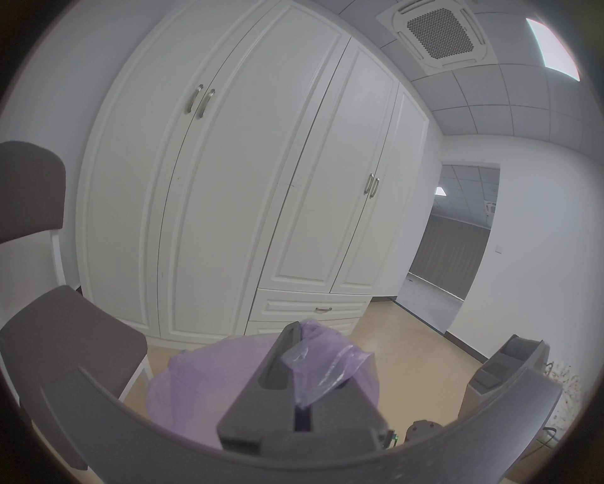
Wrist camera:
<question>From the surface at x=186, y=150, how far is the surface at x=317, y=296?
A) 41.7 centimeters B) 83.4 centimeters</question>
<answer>B)</answer>
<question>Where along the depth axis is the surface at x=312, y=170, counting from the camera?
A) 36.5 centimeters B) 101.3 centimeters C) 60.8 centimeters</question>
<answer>C)</answer>
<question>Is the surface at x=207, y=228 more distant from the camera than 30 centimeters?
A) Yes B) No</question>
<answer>A)</answer>
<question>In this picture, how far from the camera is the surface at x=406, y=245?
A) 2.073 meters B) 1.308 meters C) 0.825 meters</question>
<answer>A)</answer>
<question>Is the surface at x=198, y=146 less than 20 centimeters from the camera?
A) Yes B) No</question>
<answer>B)</answer>
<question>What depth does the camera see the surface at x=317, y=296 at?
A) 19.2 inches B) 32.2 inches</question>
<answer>B)</answer>
